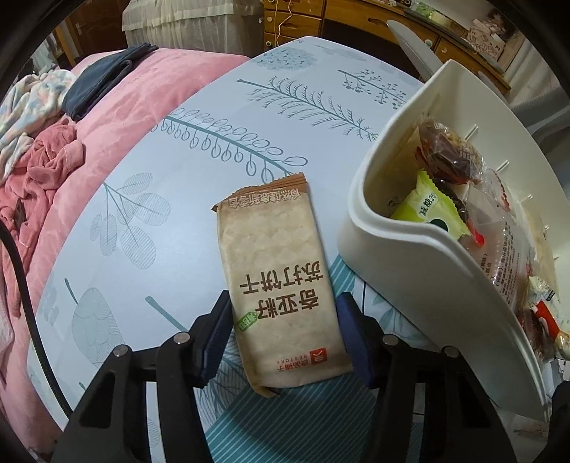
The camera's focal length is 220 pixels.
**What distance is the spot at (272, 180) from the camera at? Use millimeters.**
It's 140mm away.

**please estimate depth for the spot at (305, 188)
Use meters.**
It's roughly 0.133m from the lens.

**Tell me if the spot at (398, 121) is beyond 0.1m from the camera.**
No.

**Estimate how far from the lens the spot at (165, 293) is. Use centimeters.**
11.3cm.

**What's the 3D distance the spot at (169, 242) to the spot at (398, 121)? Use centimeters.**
About 13.6cm, straight-line.

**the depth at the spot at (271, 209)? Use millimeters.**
Roughly 128mm.

